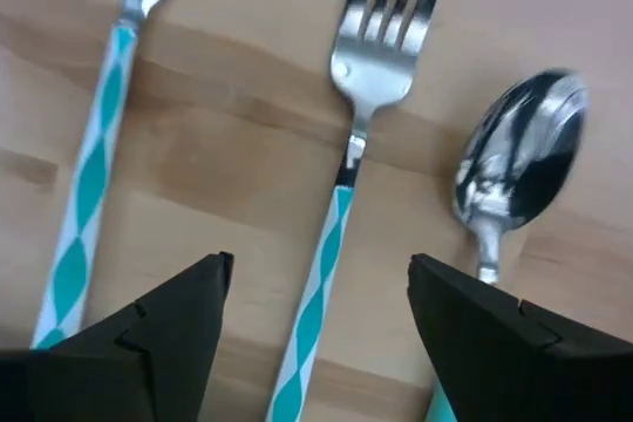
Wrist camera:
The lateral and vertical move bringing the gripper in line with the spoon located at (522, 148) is 6.4 centimeters right and 3.2 centimeters up.
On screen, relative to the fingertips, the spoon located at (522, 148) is higher.
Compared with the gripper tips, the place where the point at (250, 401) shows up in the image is lower.
